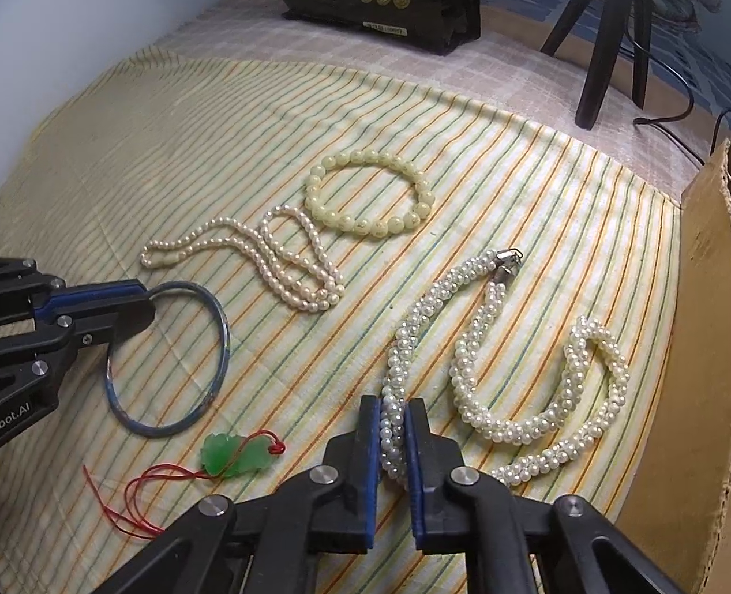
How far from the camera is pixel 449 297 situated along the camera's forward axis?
0.140m

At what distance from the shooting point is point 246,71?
0.243m

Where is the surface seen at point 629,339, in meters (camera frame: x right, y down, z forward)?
(0.116, 0.018, 0.124)

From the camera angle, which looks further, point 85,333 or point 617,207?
point 617,207

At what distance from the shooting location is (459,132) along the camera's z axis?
7.29 inches

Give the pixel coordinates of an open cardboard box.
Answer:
(728, 316)

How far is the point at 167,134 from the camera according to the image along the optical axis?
0.213 meters

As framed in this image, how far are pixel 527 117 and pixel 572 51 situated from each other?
192mm

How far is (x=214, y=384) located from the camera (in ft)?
0.428

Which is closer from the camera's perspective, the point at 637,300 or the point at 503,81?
the point at 637,300

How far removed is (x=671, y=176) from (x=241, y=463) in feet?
1.018

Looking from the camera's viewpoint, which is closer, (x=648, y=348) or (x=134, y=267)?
(x=648, y=348)

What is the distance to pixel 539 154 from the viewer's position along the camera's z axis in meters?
0.173

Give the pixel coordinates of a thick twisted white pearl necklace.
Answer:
[548, 420]

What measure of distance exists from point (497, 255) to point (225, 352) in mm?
120

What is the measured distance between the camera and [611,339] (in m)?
0.120

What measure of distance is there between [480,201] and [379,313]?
0.249 ft

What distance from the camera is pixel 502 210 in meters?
0.158

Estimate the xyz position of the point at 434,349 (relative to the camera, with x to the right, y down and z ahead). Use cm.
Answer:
(2.6, 2.0, 13.0)
